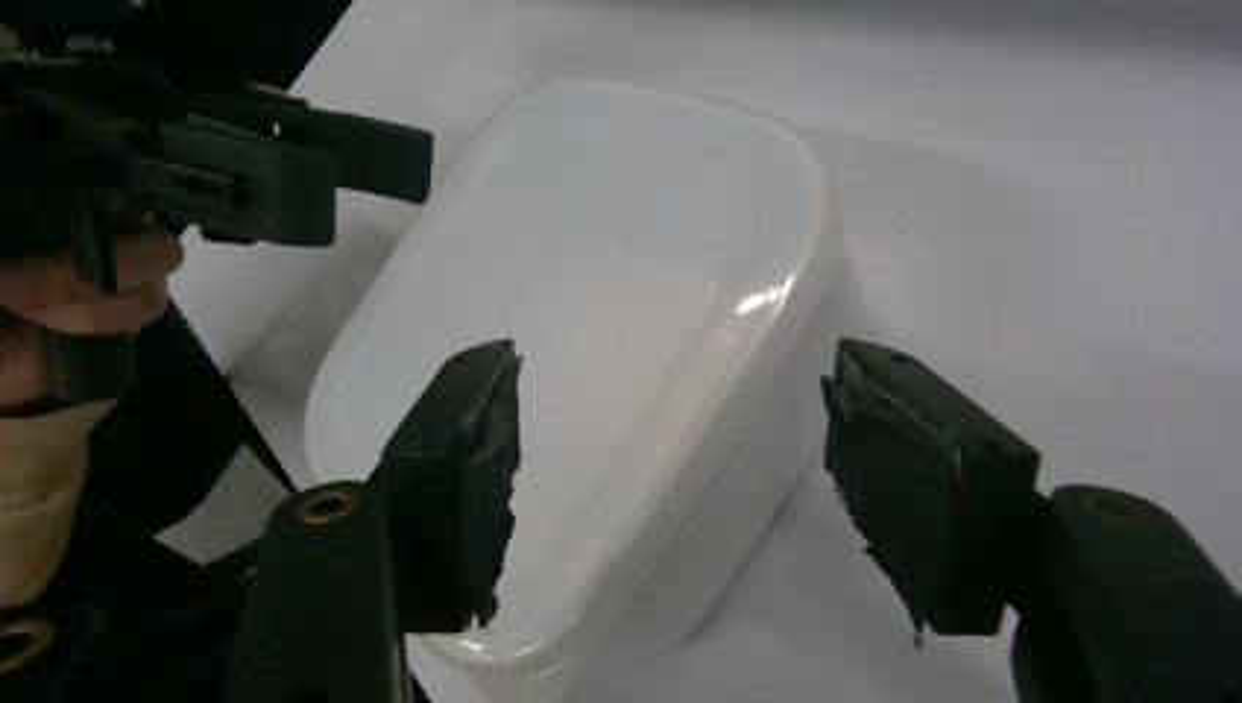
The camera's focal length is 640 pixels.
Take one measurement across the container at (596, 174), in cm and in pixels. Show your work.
Physical span ≈ 12.3 cm
Edges: (396, 249), (777, 507)
Span in pixels = √((777 - 396)² + (507 - 249)²) = 460 px
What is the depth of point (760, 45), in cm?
22.5
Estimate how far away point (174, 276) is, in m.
0.41
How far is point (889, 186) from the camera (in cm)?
18.0
